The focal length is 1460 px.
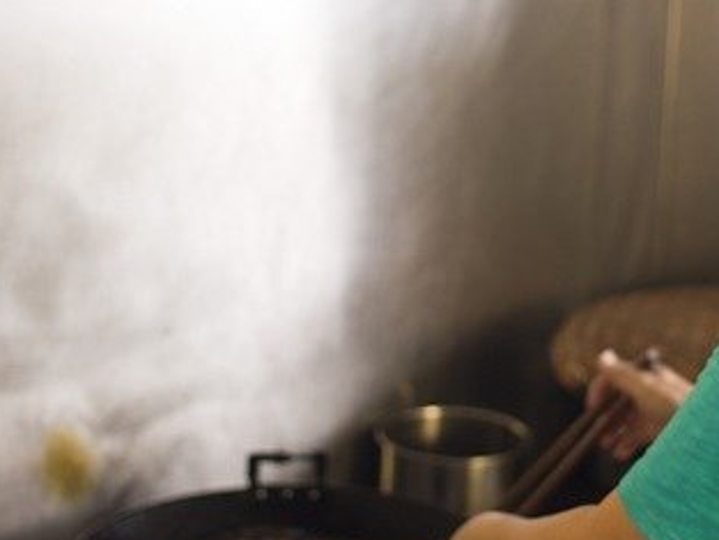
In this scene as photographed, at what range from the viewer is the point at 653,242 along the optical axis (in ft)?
8.73

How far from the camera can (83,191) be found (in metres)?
1.89

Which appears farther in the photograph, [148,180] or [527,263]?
[527,263]

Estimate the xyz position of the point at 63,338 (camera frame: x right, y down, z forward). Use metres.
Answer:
(-0.39, 0.09, 1.91)

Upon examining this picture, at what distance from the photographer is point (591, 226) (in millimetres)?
2698

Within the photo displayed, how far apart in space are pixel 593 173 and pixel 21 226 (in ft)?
3.96

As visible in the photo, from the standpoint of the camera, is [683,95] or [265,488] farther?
[683,95]

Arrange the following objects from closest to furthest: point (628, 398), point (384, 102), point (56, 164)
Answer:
point (628, 398) < point (56, 164) < point (384, 102)

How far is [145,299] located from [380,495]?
0.43 meters

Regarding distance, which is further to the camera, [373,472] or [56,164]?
[373,472]

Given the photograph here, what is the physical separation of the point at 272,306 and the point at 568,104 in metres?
0.73

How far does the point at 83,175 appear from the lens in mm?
1880

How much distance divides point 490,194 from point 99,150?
2.85 ft

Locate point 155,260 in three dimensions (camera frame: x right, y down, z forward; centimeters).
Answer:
(-28, -1, 201)

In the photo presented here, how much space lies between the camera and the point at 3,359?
72.8 inches

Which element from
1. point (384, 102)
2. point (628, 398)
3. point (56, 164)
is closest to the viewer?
point (628, 398)

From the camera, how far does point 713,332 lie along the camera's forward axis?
2.33 metres

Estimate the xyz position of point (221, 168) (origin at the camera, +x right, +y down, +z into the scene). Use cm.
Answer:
(-20, -14, 208)

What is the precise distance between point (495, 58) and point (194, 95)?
66 centimetres

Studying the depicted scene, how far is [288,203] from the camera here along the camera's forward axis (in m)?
2.19

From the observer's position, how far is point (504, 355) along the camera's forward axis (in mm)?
2660

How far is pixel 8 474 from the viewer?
1.90 meters

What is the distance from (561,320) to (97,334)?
1051 mm
